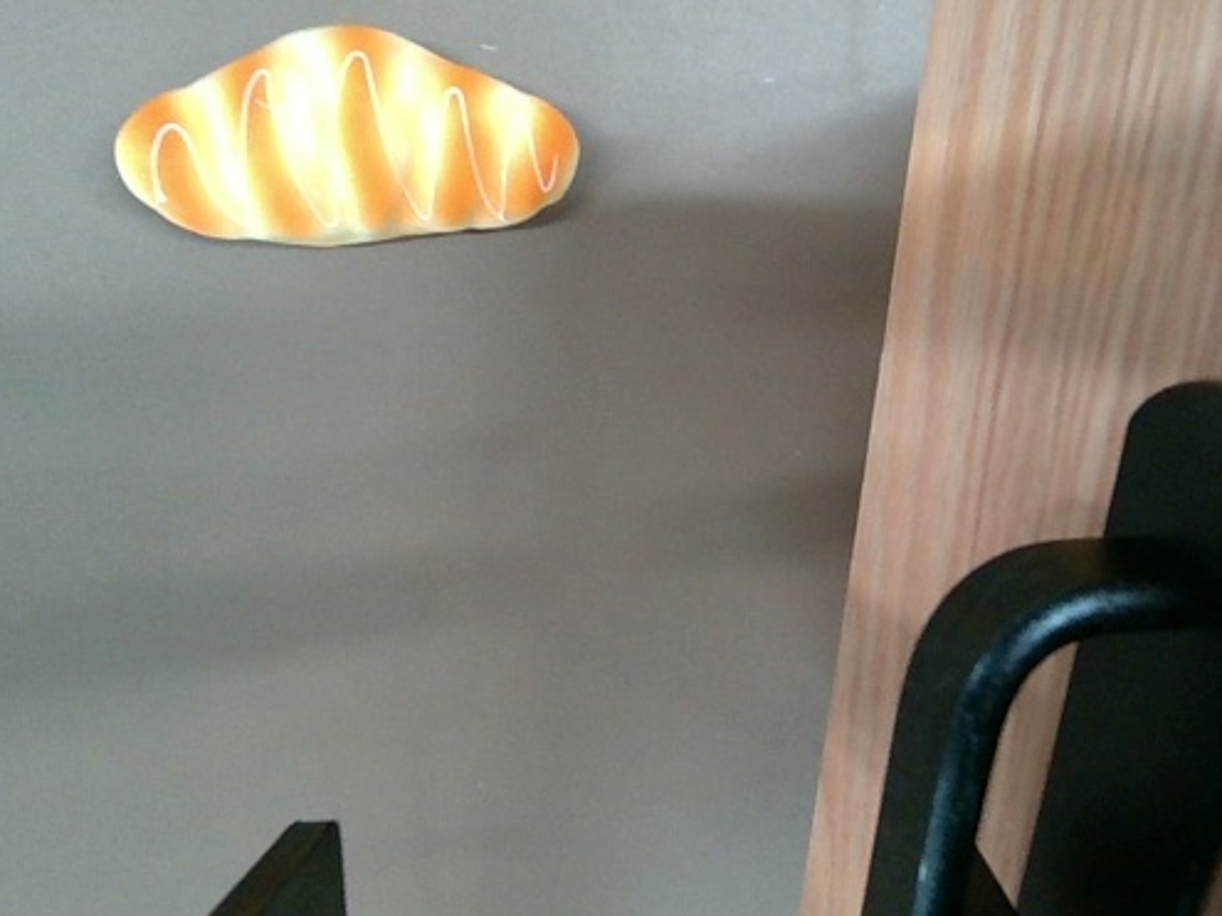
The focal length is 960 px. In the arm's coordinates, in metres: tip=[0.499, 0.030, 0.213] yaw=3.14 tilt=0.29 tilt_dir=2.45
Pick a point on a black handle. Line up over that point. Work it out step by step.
Black handle: at (1060, 788)
Spot straight below the gripper: (524, 433)
Error right in the picture ≈ 0.064 m
Error up in the picture ≈ 0.010 m (measured in the arm's xy plane; from this camera angle, the point appears below the landing spot)
Picture right, in the arm's axes = (cos(yaw), sin(yaw)) = (cos(3.14), sin(3.14)) = (-1.000, 0.002)
Picture up, in the arm's axes = (-sin(yaw), cos(yaw)) = (-0.002, -1.000)
Move = error right × picture right + error up × picture up = 0.064 × (-1.000, 0.002) + 0.010 × (-0.002, -1.000) = (-0.064, -0.010) m
Goal = tip + move = (0.499, 0.030) + (-0.064, -0.010) = (0.435, 0.020) m
Length of the move = √((-0.064)² + (-0.010)²) = 0.065 m
Lined up before moving (within 0.02 m)? 0.065 ≥ 0.02, so no
